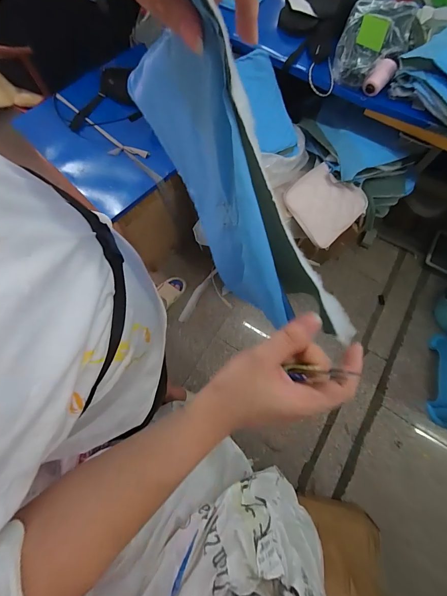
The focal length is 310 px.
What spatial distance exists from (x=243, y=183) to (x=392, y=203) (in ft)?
3.232

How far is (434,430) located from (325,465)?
435 mm

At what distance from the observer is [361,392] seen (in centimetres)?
123.8

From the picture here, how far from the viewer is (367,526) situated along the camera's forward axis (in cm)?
103.1

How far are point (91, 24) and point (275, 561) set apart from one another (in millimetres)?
1964

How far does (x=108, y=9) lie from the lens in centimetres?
117.9

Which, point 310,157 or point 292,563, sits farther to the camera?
point 310,157

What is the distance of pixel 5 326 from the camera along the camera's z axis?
0.740 feet

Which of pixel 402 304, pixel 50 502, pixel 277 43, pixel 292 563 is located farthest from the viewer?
pixel 402 304

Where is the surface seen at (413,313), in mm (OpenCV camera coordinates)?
(868, 45, 1349)

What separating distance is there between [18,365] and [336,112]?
110.4 centimetres

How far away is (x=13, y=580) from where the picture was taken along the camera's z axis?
0.932ft

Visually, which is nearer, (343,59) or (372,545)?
(343,59)

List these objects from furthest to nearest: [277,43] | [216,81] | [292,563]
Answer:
1. [277,43]
2. [292,563]
3. [216,81]

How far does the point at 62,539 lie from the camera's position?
30.2 centimetres

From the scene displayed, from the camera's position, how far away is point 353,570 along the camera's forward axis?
941mm

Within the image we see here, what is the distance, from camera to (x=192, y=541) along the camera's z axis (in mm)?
699

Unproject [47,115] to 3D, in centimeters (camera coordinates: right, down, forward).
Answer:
(-59.9, -64.6, 101.6)

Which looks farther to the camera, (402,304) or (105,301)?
(402,304)

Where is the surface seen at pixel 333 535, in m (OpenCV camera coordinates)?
(0.333, 0.666, 0.997)

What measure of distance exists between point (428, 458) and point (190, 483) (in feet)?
3.138

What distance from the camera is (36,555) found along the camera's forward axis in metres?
0.298

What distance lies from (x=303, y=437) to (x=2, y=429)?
120.0 centimetres
